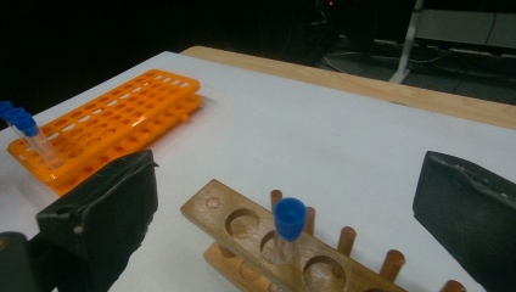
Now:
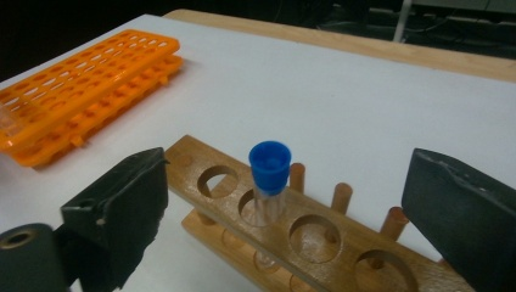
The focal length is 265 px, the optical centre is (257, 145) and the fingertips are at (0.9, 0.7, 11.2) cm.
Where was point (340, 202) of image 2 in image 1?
[345, 244]
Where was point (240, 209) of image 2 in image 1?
[261, 248]
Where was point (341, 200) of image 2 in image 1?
[346, 242]
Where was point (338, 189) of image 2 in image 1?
[344, 232]
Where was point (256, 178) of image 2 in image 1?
[279, 228]
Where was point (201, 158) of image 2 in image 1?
[227, 201]
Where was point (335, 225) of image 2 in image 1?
[341, 266]
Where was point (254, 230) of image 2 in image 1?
[274, 267]
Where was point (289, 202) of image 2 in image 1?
[302, 244]
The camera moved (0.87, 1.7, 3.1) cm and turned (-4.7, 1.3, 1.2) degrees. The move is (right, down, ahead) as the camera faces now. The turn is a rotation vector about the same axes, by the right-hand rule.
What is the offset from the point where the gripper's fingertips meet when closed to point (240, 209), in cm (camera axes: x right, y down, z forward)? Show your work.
Match in image 1: (261, 248)
Lens distortion: small
Without the rotation = (261, 248) rotated by (4.7, -1.3, -1.2) degrees = (257, 224)
Shift in x = 257 − 240 = 17 px
Pixels from centre = 257 − 257 = 0 px
Depth = (focal length × move right − pixels from centre × move ahead) ÷ shift = (265 × 0.87 − 0 × 3.1) ÷ 17 = (230.55 − 0) ÷ 17 = 230.55 ÷ 17 = 13.6 cm
Right of the camera = (x − centre x) × depth ÷ focal length = (240 − 257) × 13.6 ÷ 265 = -0.9 cm
Down from the camera = (y − centre y) × depth ÷ focal length = (209 − 145) × 13.6 ÷ 265 = 3.3 cm
From the fingertips = (right, down, depth) − fingertips = (-0.9, 3.3, 13.6) − (0.9, 0.7, 11.2) = (-1.8, 2.6, 2.4) cm
Between the fingers? no
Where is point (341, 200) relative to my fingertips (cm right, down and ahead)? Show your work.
Match in image 1: (346, 242)
Lens distortion: small
Without the rotation = (346, 242) rotated by (4.7, -1.3, -1.2) degrees = (339, 216)
Shift in y = 216 − 200 = 16 px
Pixels from centre = 216 − 145 = 71 px
Depth = (focal length × move down − pixels from centre × move ahead) ÷ shift = (265 × 1.7 − 71 × 3.1) ÷ 16 = (450.5 − 220.1) ÷ 16 = 230.4 ÷ 16 = 14.4 cm
Right of the camera = (x − centre x) × depth ÷ focal length = (341 − 257) × 14.4 ÷ 265 = 4.6 cm
Down from the camera = (y − centre y) × depth ÷ focal length = (200 − 145) × 14.4 ÷ 265 = 3.0 cm
From the fingertips = (right, down, depth) − fingertips = (4.6, 3.0, 14.4) − (0.9, 0.7, 11.2) = (3.7, 2.3, 3.2) cm
Between the fingers? no
